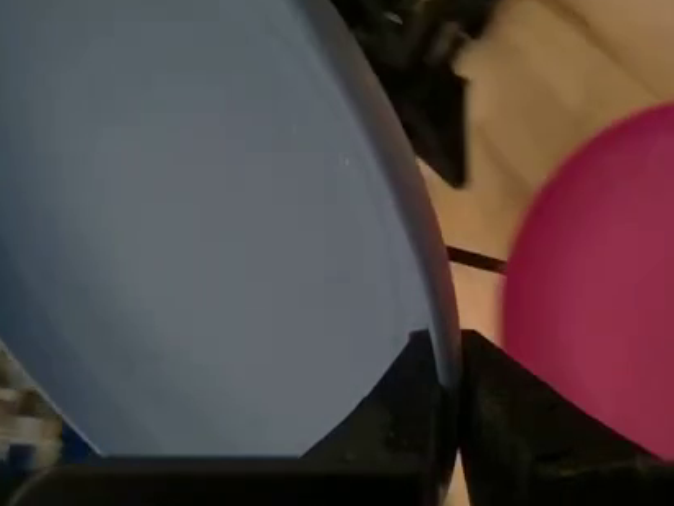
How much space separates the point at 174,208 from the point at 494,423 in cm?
11.3

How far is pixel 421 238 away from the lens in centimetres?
8.3

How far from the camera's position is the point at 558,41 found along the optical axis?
0.449 metres

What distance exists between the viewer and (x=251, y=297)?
0.148 meters

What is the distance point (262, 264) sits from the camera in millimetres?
141

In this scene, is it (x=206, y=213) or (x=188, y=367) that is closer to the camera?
(x=206, y=213)

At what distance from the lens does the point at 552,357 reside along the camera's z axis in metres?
0.298

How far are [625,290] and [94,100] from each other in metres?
0.257

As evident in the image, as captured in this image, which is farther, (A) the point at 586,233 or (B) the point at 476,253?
(B) the point at 476,253

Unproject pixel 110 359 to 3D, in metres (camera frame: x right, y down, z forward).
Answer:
(-0.080, 0.038, 0.199)

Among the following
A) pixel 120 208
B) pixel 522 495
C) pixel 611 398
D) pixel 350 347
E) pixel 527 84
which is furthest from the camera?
pixel 527 84

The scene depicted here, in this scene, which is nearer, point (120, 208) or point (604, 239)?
point (120, 208)

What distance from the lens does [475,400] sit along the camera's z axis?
0.080 metres

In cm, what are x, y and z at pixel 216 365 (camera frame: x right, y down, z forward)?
(-3.7, 3.5, 17.0)

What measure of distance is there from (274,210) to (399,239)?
5.4cm

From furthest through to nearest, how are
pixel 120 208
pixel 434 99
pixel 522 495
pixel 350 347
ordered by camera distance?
1. pixel 434 99
2. pixel 120 208
3. pixel 350 347
4. pixel 522 495

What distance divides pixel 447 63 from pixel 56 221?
29.8 centimetres

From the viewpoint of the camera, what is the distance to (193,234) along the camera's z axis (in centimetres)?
15.4

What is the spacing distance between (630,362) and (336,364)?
0.658 ft

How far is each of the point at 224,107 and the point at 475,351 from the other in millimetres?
78

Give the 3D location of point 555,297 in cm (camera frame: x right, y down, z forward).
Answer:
(13.1, 2.6, 30.3)

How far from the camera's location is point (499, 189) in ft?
1.570

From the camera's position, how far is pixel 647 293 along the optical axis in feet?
0.846
